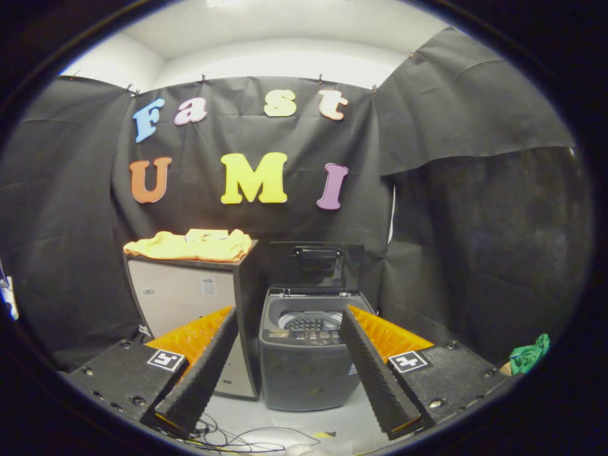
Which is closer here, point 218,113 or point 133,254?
point 133,254

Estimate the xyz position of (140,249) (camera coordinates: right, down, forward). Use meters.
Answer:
(-0.465, 0.066, 0.457)

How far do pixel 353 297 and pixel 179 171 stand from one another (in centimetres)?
118.6

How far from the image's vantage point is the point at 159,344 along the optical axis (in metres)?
0.073

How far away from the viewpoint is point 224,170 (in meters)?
1.051

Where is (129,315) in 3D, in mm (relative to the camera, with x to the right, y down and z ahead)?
(-1303, 735, 998)

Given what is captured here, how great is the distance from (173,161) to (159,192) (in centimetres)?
23.5

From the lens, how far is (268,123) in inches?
41.07

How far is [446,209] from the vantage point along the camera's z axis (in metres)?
0.739

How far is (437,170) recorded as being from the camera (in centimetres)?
75.8

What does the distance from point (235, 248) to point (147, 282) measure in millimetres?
319

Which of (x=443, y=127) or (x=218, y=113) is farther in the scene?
(x=218, y=113)

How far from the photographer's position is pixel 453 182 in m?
0.669

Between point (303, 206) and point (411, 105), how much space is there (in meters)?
0.854

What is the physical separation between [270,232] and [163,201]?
2.304 feet

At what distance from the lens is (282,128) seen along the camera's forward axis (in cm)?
106.1

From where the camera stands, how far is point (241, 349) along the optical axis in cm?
52.9

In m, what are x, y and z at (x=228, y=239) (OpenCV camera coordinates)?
(-0.242, 0.042, 0.640)

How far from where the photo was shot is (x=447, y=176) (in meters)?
0.698

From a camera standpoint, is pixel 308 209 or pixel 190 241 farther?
pixel 308 209

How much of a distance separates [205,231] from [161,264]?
0.303 meters

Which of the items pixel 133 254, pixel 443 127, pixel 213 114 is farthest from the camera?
pixel 213 114

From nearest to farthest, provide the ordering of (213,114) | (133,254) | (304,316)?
(133,254)
(304,316)
(213,114)
